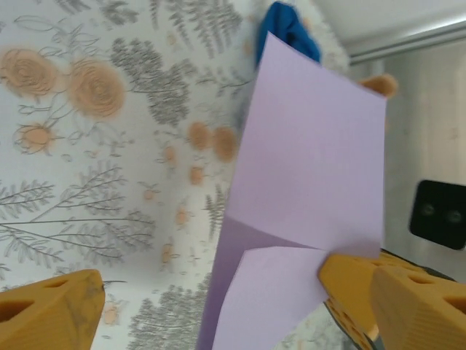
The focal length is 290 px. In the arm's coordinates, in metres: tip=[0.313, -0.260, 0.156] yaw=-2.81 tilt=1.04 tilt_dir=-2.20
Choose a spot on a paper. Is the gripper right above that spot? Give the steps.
Paper: at (275, 288)
Spot straight below the gripper: (52, 244)
Error right in the picture ≈ 0.056 m
Error up in the picture ≈ -0.019 m
Picture right, in the arm's axes = (cos(yaw), sin(yaw)) = (cos(-2.81), sin(-2.81)) = (-0.946, -0.326)
Picture up, in the arm's axes = (-sin(yaw), cos(yaw)) = (0.326, -0.946)
Move = error right · picture right + error up · picture up = 0.056 · (-0.946, -0.326) + (-0.019) · (0.326, -0.946) = (-0.059, 0.000) m
New position = tip + move = (0.313, -0.260) + (-0.059, 0.000) = (0.254, -0.260) m
Distance to move = √((-0.059)² + 0.000²) = 0.059 m
Lined up (within 0.02 m)? 0.059 ≥ 0.02, so no
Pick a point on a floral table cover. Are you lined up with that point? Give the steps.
Floral table cover: at (125, 95)
Spot straight below the gripper: (52, 244)
Error right in the picture ≈ 0.048 m
Error up in the picture ≈ 0.107 m
Picture right, in the arm's axes = (cos(yaw), sin(yaw)) = (cos(-2.81), sin(-2.81)) = (-0.946, -0.326)
Picture up, in the arm's axes = (-sin(yaw), cos(yaw)) = (0.326, -0.946)
Move = error right · picture right + error up · picture up = 0.048 · (-0.946, -0.326) + 0.107 · (0.326, -0.946) = (-0.011, -0.117) m
New position = tip + move = (0.313, -0.260) + (-0.011, -0.117) = (0.302, -0.377) m
Distance to move = √((-0.011)² + (-0.117)²) = 0.118 m
Lined up (within 0.02 m)? 0.118 ≥ 0.02, so no
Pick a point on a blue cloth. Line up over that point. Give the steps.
Blue cloth: at (282, 22)
Spot straight below the gripper: (52, 244)
Error right in the picture ≈ 0.221 m
Error up in the picture ≈ 0.235 m
Picture right, in the arm's axes = (cos(yaw), sin(yaw)) = (cos(-2.81), sin(-2.81)) = (-0.946, -0.326)
Picture up, in the arm's axes = (-sin(yaw), cos(yaw)) = (0.326, -0.946)
Move = error right · picture right + error up · picture up = 0.221 · (-0.946, -0.326) + 0.235 · (0.326, -0.946) = (-0.132, -0.294) m
New position = tip + move = (0.313, -0.260) + (-0.132, -0.294) = (0.181, -0.554) m
Distance to move = √((-0.132)² + (-0.294)²) = 0.322 m
Lined up already (within 0.02 m)? 0.322 ≥ 0.02, so no
